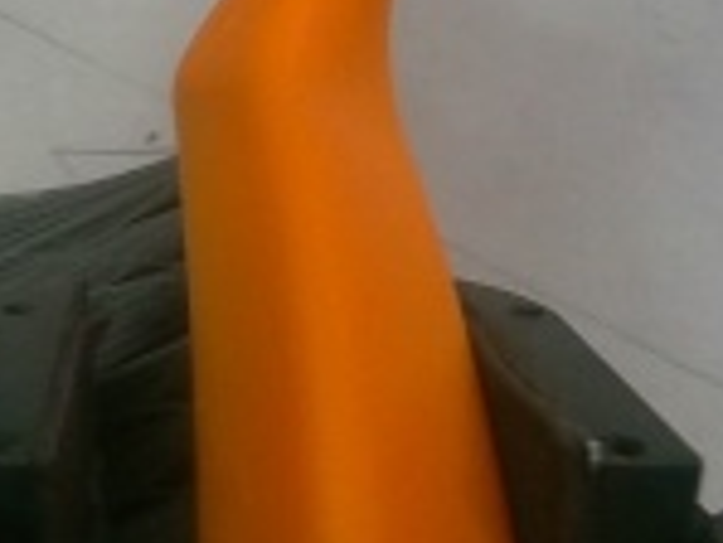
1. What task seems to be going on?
Grasping or holding something
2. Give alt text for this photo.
A smooth orange object stands out against dark shapes and a pale background.
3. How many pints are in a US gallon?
There are 8 pints in a US gallon.
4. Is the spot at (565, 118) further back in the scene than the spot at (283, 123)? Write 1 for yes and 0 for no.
1
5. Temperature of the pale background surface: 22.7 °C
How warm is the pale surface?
The pale surface is at 22.7 °C.
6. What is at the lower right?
It is a dark gripper jaw with holes in it.
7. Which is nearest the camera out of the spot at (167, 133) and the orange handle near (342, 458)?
the orange handle near (342, 458)
